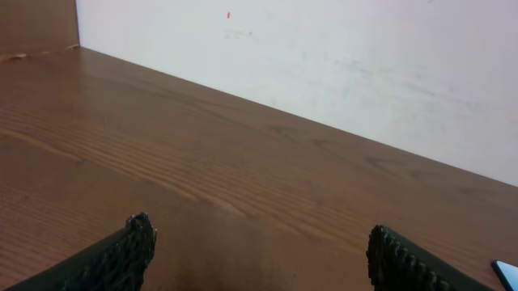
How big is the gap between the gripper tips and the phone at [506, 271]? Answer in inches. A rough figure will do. 17 in
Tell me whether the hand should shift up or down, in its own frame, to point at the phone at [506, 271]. down
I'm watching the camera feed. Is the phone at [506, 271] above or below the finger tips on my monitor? below
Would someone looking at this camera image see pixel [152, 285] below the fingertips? yes
